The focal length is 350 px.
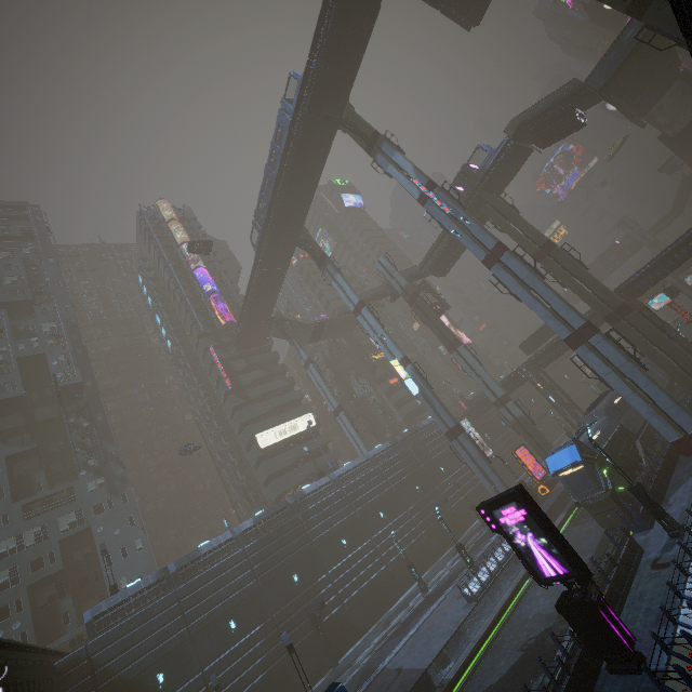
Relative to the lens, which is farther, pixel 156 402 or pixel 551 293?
pixel 156 402

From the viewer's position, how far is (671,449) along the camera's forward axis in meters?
23.5

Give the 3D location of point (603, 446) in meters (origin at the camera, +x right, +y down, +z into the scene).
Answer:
(17.06, 6.62, 22.89)

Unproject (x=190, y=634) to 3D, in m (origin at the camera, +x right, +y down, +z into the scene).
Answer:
(-12.23, 22.71, 27.27)

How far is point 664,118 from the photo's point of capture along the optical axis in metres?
42.6

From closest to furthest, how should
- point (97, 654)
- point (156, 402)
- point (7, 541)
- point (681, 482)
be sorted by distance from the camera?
point (681, 482), point (97, 654), point (7, 541), point (156, 402)

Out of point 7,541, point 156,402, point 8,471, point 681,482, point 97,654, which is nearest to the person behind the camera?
point 681,482

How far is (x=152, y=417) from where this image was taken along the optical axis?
73.4 metres

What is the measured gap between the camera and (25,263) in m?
58.2

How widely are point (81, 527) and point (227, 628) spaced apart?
77.3ft

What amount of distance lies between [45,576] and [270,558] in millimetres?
24782

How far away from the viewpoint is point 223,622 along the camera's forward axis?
93.5 ft

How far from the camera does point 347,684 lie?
24.1 m

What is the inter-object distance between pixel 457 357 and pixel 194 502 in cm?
5744

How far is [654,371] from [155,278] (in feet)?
259

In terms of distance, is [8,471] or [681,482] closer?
[681,482]

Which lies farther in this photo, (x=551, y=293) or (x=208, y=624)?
(x=208, y=624)

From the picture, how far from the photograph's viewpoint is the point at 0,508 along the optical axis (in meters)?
37.9

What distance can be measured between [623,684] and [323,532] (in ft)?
94.2

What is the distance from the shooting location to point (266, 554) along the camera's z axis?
3259 cm

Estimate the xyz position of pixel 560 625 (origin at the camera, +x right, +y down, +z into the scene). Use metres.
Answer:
(10.76, 14.01, 17.34)

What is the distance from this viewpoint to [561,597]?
41.2 ft

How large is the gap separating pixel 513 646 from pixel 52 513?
47.3 meters
